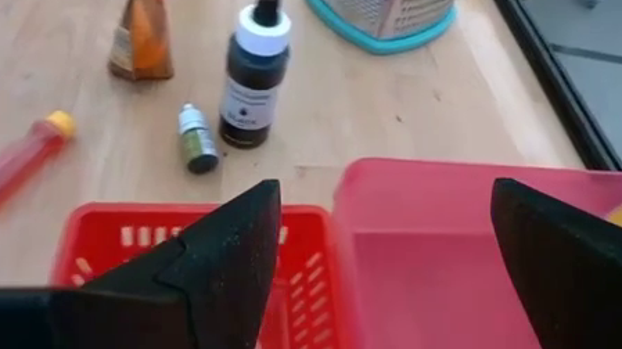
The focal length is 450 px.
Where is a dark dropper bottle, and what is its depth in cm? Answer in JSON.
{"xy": [254, 72], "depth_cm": 24.8}
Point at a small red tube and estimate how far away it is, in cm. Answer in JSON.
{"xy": [13, 162], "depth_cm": 23.5}
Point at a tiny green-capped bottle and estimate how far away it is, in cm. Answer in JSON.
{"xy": [193, 139], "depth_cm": 27.1}
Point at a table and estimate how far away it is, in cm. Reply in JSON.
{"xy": [9, 49], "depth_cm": 29.6}
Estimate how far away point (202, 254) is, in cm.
6.7
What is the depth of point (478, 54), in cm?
45.0
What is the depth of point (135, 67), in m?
0.29
